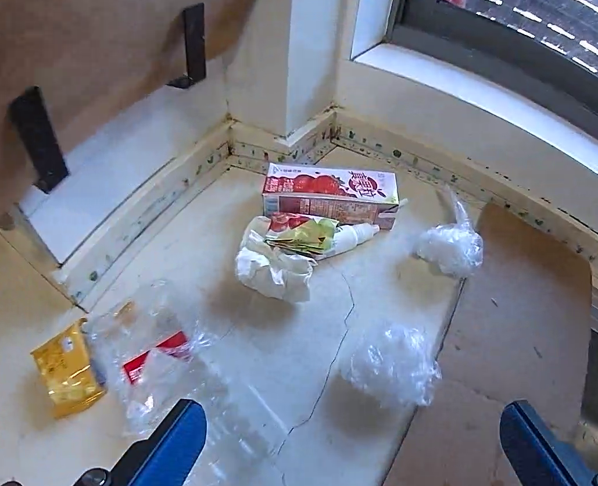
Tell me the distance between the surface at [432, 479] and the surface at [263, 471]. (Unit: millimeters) 128 mm
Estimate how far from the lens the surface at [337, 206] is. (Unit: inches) 13.9 in
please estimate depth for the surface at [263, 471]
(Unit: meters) 0.225 m
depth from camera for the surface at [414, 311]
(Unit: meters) 0.312 m
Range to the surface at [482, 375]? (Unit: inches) 10.3 in
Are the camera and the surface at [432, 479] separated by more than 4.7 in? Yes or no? yes
